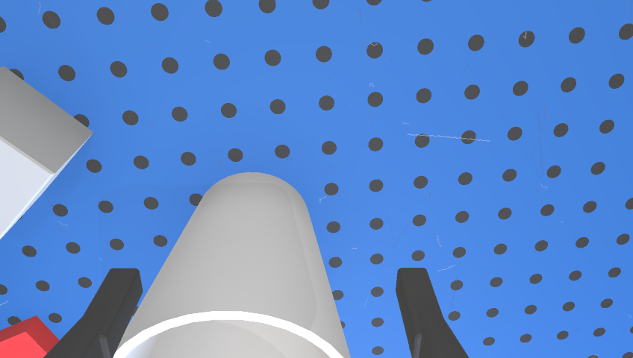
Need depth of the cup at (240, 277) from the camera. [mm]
154 millimetres
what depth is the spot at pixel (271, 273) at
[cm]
16.1 centimetres
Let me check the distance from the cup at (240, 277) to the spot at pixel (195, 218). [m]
0.066 metres
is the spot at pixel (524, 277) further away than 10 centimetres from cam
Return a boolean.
True
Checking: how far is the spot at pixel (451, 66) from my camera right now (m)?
0.225 metres
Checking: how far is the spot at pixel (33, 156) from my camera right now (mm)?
189 millimetres
